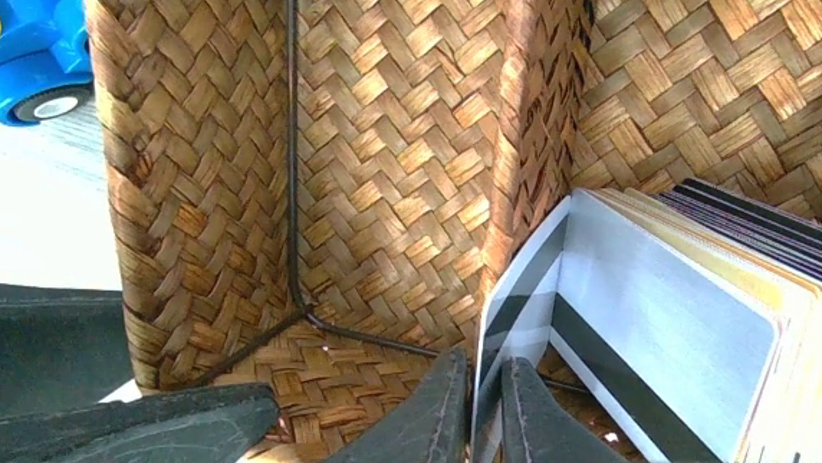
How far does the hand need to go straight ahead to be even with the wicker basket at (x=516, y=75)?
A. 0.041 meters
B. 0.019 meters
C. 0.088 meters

B.

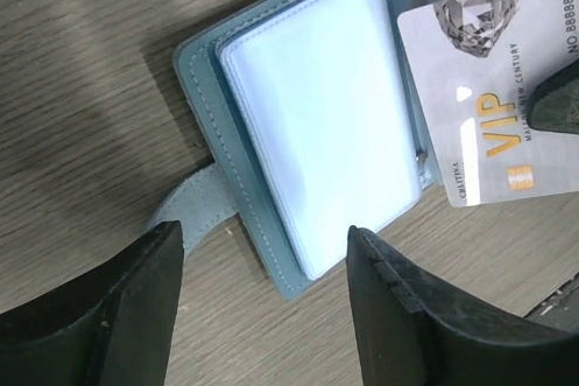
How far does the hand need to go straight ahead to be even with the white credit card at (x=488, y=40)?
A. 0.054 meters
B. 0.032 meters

A.

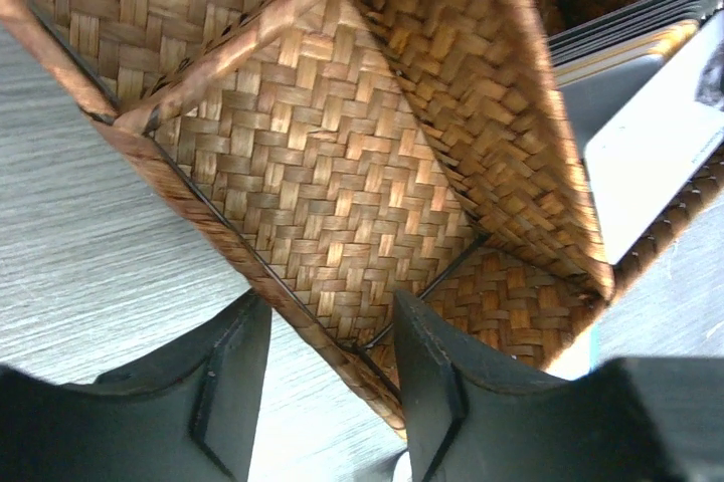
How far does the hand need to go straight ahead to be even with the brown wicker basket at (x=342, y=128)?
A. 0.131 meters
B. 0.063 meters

B.

